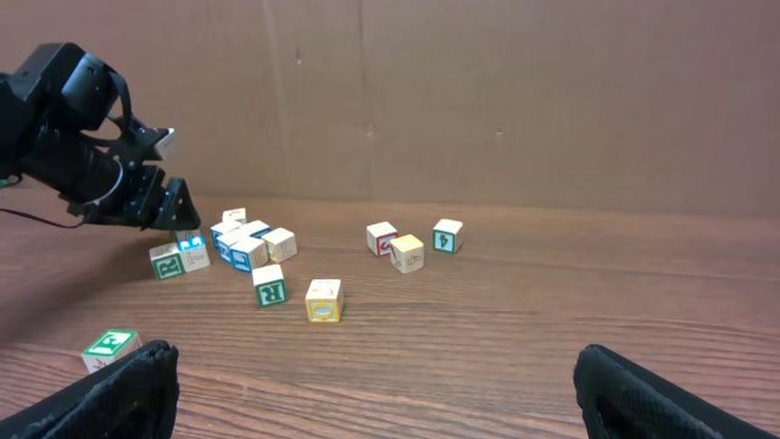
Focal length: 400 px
Scanning the photo from the right edge inward, does the yellow cube at pixel <323, 299> show up later than the green cube at pixel <111, 348>? no
If a vertical line is drawn on the image halfway between the green cube at pixel <111, 348> and the yellow cube at pixel <323, 299>, is the green cube at pixel <111, 348> to its left or right? left
